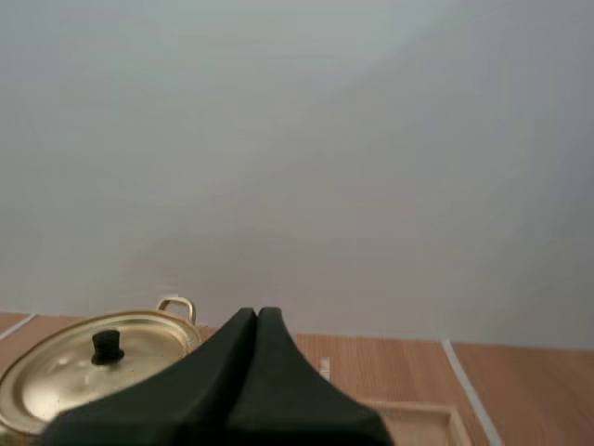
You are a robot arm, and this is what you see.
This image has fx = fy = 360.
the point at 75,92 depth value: 445 millimeters
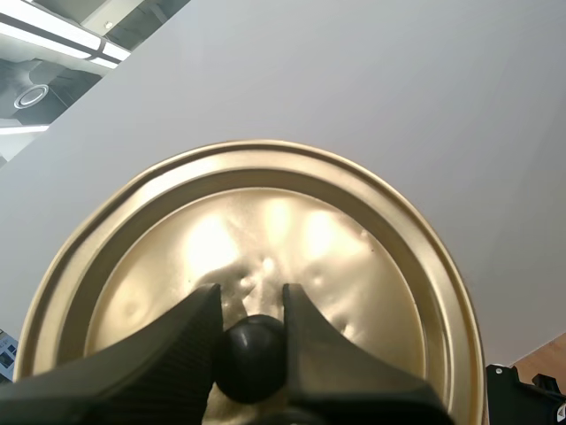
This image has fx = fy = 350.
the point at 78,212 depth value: 472 millimeters
